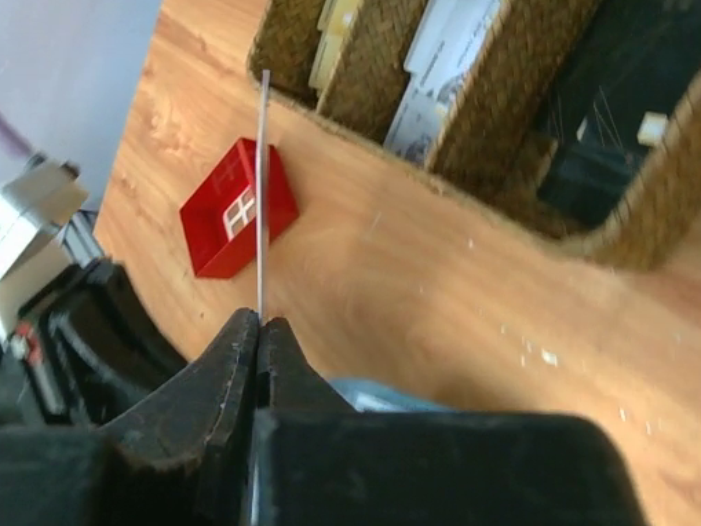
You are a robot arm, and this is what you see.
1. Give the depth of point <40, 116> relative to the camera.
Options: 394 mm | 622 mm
622 mm
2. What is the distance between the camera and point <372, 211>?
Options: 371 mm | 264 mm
371 mm
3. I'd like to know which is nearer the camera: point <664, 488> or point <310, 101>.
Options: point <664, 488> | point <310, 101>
point <664, 488>
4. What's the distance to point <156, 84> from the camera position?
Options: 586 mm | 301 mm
586 mm
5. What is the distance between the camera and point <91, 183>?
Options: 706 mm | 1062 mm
706 mm
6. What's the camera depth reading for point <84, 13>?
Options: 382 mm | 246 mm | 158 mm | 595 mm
595 mm
